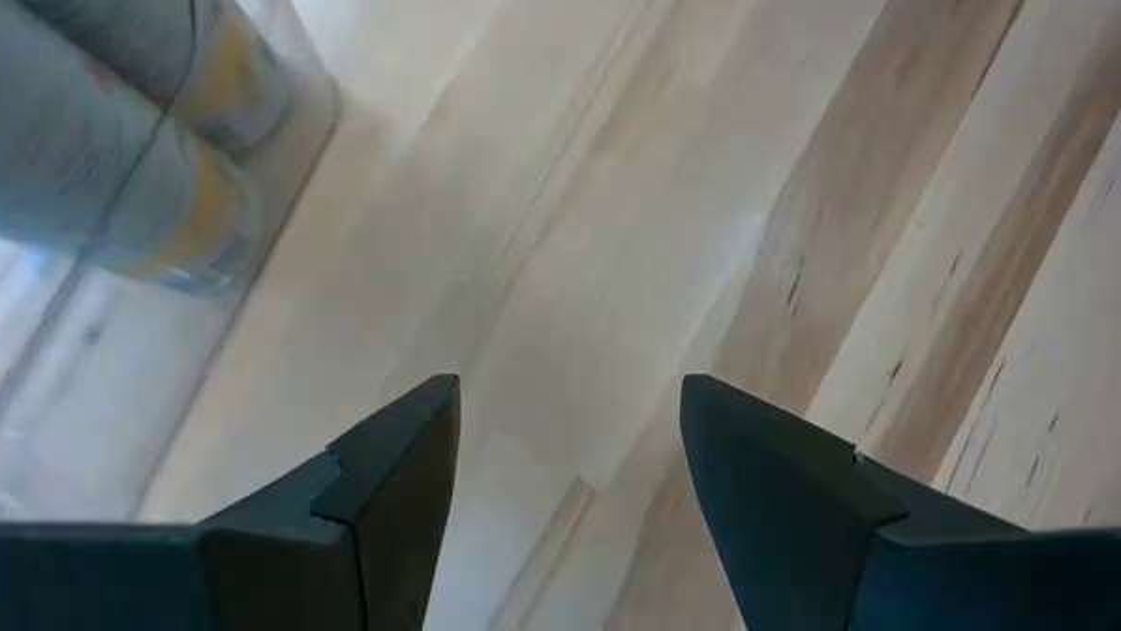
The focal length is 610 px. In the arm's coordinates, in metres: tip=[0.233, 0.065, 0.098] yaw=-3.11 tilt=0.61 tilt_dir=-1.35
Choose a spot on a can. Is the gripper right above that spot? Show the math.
Can: at (59, 164)
Where the gripper would land: (596, 429)
Gap right in the image ≈ -0.129 m
Gap up in the image ≈ 0.063 m
Image right, in the arm's axes = (cos(yaw), sin(yaw)) = (cos(-3.11), sin(-3.11)) = (-1.000, -0.032)
Image up, in the arm's axes = (-sin(yaw), cos(yaw)) = (0.032, -1.000)
Move = gap right × image right + gap up × image up = -0.129 × (-1.000, -0.032) + 0.063 × (0.032, -1.000) = (0.131, -0.059) m
Target = tip + move = (0.233, 0.065) + (0.131, -0.059) = (0.364, 0.006) m
Length of the move = √(0.131² + (-0.059)²) = 0.144 m
Lined up (within 0.02 m)? 0.144 ≥ 0.02, so no
